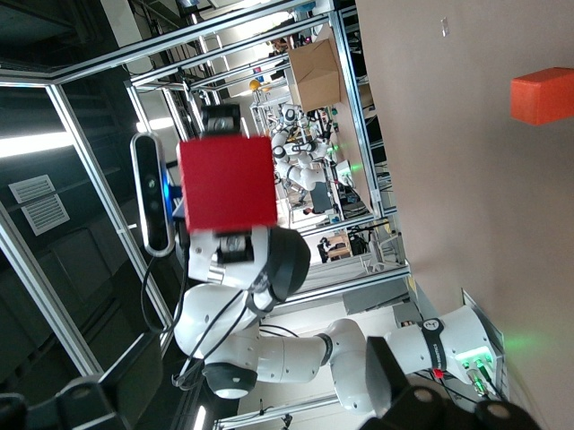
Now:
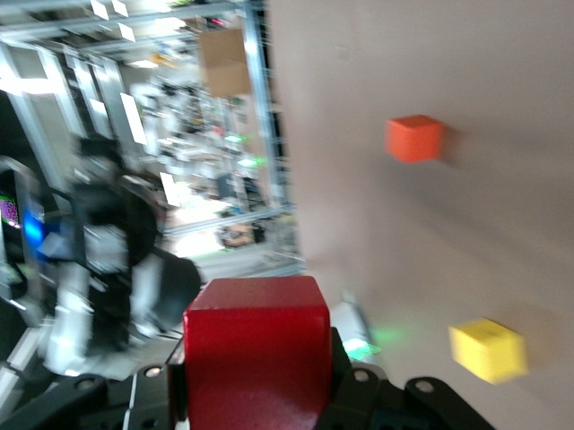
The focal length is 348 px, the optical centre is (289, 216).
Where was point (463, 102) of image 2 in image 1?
out of view
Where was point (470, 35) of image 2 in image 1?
out of view
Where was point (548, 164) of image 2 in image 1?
out of view
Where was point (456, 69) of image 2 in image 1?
out of view
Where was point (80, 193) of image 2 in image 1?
moved
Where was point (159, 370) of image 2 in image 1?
on the gripper
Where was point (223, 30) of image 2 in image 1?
[311, 44]
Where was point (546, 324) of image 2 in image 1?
out of view
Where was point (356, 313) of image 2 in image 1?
[477, 315]
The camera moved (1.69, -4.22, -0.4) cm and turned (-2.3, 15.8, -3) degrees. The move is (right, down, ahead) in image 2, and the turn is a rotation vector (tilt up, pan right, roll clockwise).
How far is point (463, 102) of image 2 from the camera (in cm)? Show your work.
Same point in image 1: out of view, so can't triangulate
Estimated depth ≈ 40.6 cm
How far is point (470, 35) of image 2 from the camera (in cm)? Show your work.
Same point in image 1: out of view, so can't triangulate
Estimated depth ≈ 37.4 cm
